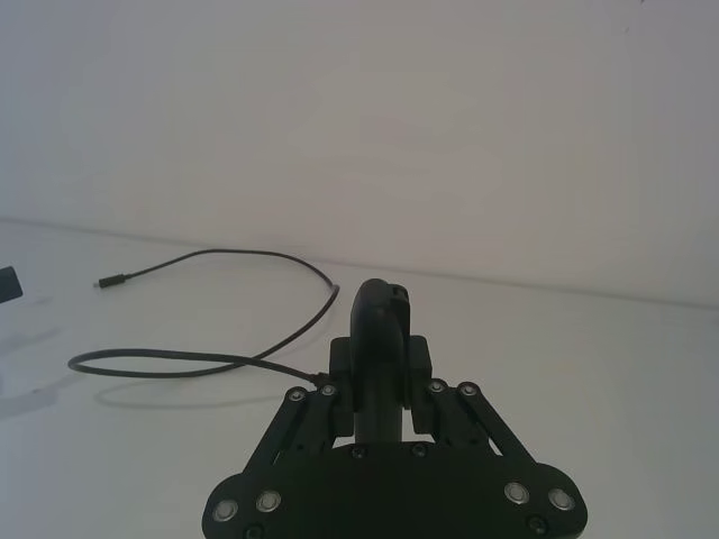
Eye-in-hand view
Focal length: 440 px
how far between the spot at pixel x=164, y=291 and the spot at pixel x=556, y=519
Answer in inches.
~18.9 inches

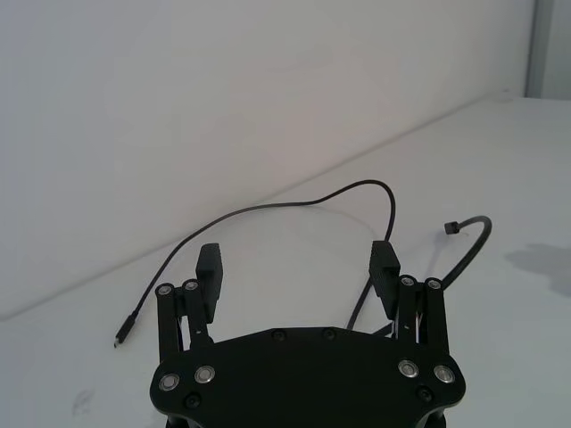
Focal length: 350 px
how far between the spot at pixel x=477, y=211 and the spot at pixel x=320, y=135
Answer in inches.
~10.2 inches

